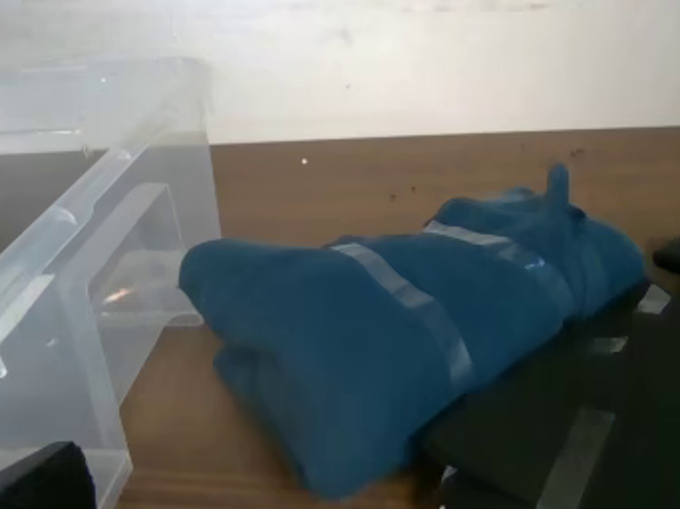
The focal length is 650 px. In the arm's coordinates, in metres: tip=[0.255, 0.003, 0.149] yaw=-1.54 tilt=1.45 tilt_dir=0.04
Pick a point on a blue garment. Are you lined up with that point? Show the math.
Blue garment: at (370, 325)
Spot straight below the gripper: below the picture
Error right in the picture ~ -0.018 m
Error up in the picture ~ 0.144 m
Picture right, in the arm's axes = (cos(yaw), sin(yaw)) = (cos(-1.54), sin(-1.54)) = (0.031, -1.000)
Picture up, in the arm's axes = (-sin(yaw), cos(yaw)) = (1.000, 0.031)
Move = error right * picture right + error up * picture up = -0.018 * (0.031, -1.000) + 0.144 * (1.000, 0.031) = (0.143, 0.022) m
Goal = tip + move = (0.255, 0.003) + (0.143, 0.022) = (0.398, 0.025) m
Distance to move = sqrt(0.143**2 + 0.022**2) = 0.145 m
Lined up (within 0.02 m)? 0.145 >= 0.02, so no
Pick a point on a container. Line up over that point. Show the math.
Container: at (66, 152)
Spot straight below the gripper: below the picture
Error right in the picture ~ -0.208 m
Error up in the picture ~ 0.295 m
Picture right, in the arm's axes = (cos(yaw), sin(yaw)) = (cos(-1.54), sin(-1.54)) = (0.031, -1.000)
Picture up, in the arm's axes = (-sin(yaw), cos(yaw)) = (1.000, 0.031)
Move = error right * picture right + error up * picture up = -0.208 * (0.031, -1.000) + 0.295 * (1.000, 0.031) = (0.289, 0.217) m
Goal = tip + move = (0.255, 0.003) + (0.289, 0.217) = (0.544, 0.220) m
Distance to move = sqrt(0.289**2 + 0.217**2) = 0.361 m
Lined up before moving (within 0.02 m)? 0.361 >= 0.02, so no
